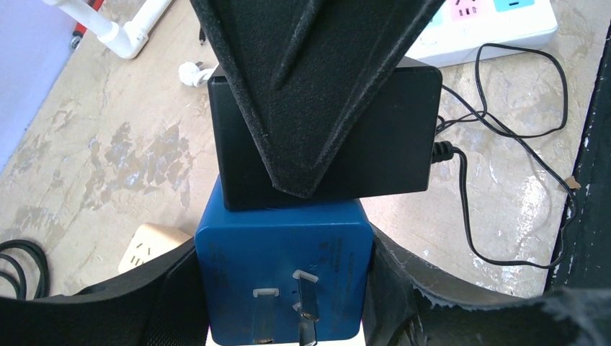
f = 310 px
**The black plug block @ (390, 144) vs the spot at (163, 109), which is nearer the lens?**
the black plug block @ (390, 144)

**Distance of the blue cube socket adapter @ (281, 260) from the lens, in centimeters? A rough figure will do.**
10 cm

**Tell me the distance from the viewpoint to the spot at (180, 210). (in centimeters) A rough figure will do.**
37 cm

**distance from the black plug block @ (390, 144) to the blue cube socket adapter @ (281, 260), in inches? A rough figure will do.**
2 in

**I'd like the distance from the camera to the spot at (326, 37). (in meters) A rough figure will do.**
0.07 m

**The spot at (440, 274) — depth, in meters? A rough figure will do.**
0.09 m

